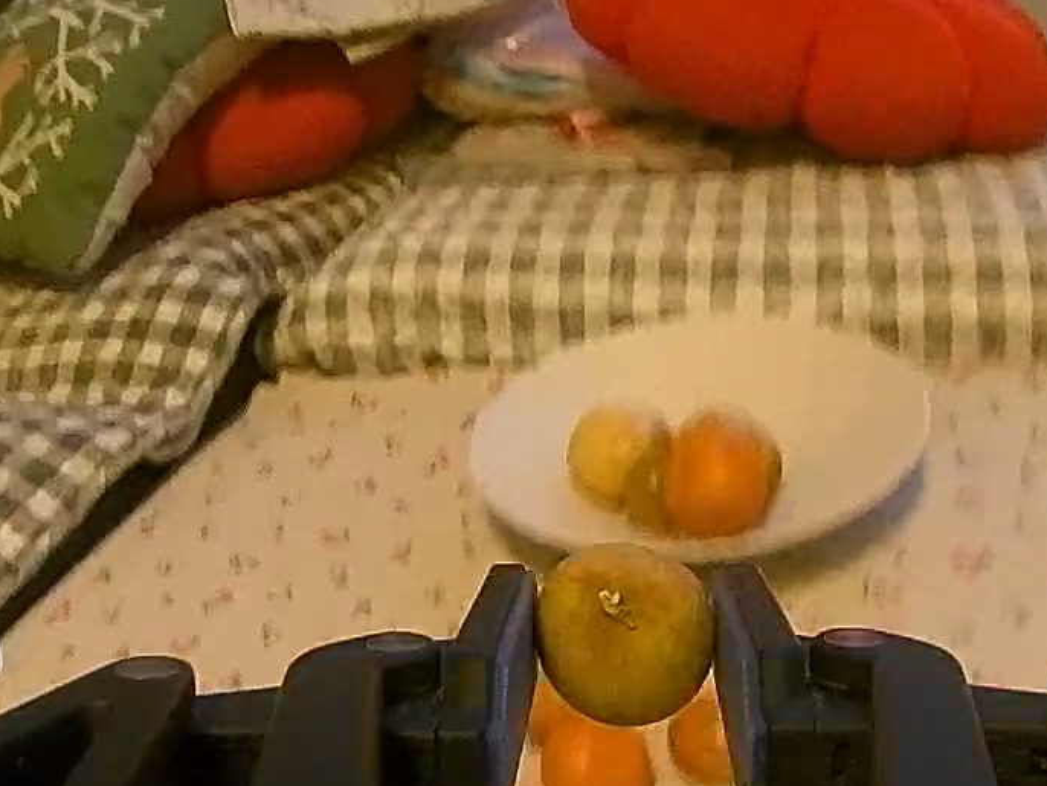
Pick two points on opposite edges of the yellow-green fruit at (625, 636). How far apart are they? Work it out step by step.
Physical size ≈ 2.1 cm
Edge pixels: (625, 547), (625, 730)
Size in the image = 730 - 547 = 183 px
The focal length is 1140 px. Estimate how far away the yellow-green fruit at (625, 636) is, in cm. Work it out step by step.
Distance = focal length * physical size / size in the image = 1140 * 2.1 / 183 = 13.1 cm
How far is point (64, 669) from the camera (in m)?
0.464
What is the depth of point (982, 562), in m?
0.470
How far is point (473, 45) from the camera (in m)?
0.914
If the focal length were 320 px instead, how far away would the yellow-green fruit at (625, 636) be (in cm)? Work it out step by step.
Distance = focal length * physical size / size in the image = 320 * 2.1 / 183 = 3.7 cm
